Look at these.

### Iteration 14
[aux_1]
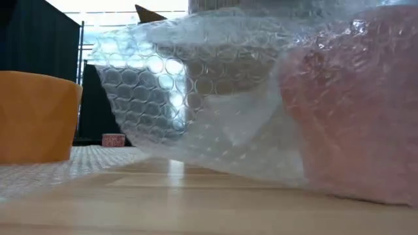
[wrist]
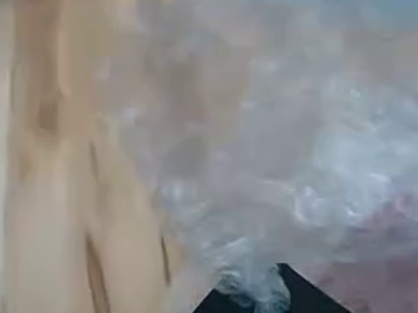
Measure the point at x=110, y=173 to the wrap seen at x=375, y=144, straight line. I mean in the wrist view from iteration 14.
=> About 14.6 cm

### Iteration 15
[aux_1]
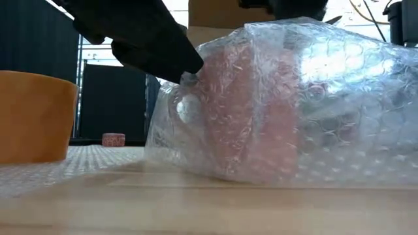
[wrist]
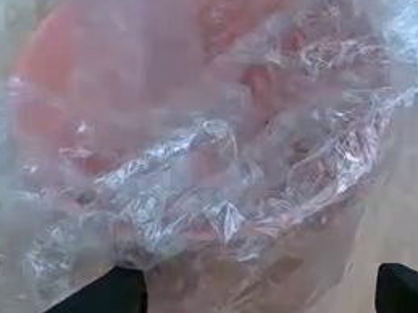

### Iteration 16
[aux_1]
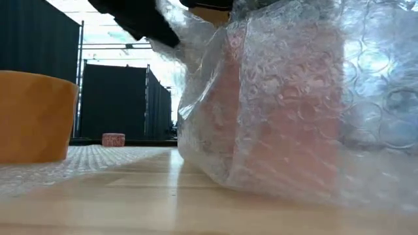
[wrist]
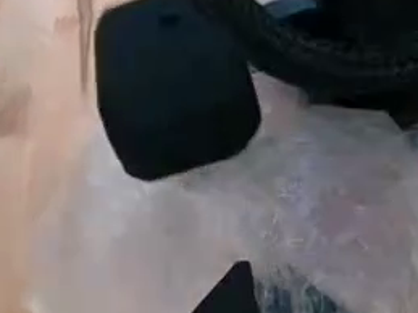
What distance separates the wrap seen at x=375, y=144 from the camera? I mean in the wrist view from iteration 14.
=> About 24.1 cm
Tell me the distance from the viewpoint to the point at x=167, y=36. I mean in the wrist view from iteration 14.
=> About 32.9 cm
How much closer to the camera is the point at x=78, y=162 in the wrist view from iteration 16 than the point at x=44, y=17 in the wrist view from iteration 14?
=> 11.0 cm
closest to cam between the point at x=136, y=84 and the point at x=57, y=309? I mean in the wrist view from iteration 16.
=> The point at x=136, y=84
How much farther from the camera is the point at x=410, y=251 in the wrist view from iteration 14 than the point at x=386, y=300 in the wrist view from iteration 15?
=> 11.1 cm
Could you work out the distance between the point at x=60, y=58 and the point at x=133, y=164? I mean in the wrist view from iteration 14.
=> About 10.7 cm
